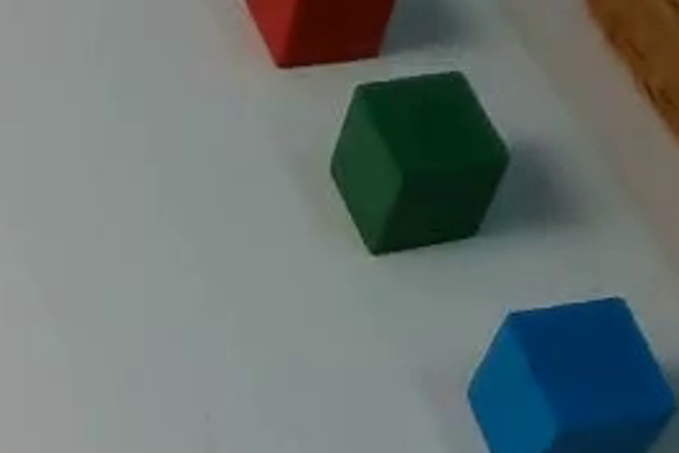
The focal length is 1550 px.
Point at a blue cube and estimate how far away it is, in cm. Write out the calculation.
Pixel: (570, 395)
Endpoints: (477, 414), (664, 377)
Size in pixels = sqrt((664 - 477)**2 + (414 - 377)**2) = 191 px
Real size ~ 7.1 cm
Depth = focal length * real size / size in pixels = 1550 * 7.1 / 191 = 57.6 cm
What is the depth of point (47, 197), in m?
0.618
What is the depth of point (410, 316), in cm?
61.7
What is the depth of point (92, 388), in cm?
56.4
